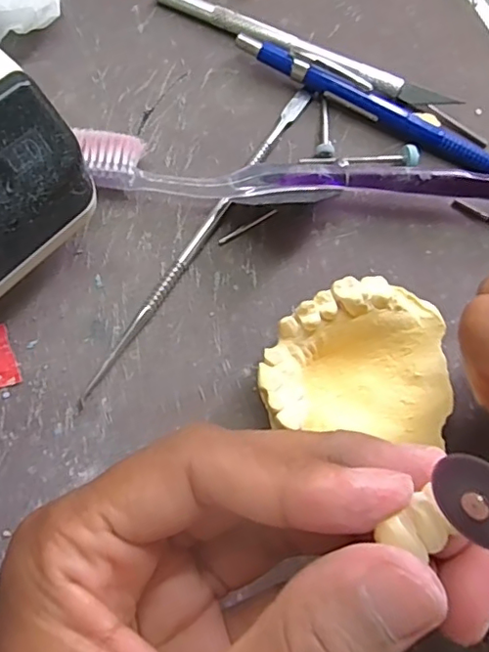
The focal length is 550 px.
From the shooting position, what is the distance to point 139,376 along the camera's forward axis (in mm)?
189

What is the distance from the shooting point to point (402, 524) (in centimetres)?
11.8

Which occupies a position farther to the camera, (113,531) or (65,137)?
(65,137)

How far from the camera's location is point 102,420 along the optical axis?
7.22 inches

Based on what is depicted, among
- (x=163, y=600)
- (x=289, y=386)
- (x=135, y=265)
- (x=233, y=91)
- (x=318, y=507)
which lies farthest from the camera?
(x=233, y=91)

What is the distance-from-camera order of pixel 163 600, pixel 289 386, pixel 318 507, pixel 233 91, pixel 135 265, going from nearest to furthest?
1. pixel 318 507
2. pixel 163 600
3. pixel 289 386
4. pixel 135 265
5. pixel 233 91

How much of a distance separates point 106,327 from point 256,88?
12.0 cm

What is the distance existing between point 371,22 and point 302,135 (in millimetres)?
74

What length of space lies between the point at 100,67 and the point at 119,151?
53 millimetres

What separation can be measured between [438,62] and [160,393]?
19.1cm

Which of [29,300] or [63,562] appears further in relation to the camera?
[29,300]

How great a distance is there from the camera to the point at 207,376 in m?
0.192

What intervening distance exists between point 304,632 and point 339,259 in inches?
5.09

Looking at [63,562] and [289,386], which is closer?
[63,562]

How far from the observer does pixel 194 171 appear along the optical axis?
210 millimetres

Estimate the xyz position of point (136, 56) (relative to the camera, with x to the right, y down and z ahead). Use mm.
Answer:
(-47, -117, 220)

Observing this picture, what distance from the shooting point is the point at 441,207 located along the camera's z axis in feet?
0.728

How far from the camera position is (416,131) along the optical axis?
0.726 ft

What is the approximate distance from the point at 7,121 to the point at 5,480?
0.355ft

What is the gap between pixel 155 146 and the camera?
21.1 cm

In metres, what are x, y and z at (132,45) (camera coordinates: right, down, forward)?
(-0.049, -0.123, 0.221)

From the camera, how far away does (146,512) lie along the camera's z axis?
12.6 cm

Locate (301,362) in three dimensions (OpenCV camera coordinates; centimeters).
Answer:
(1.8, 1.0, 18.5)
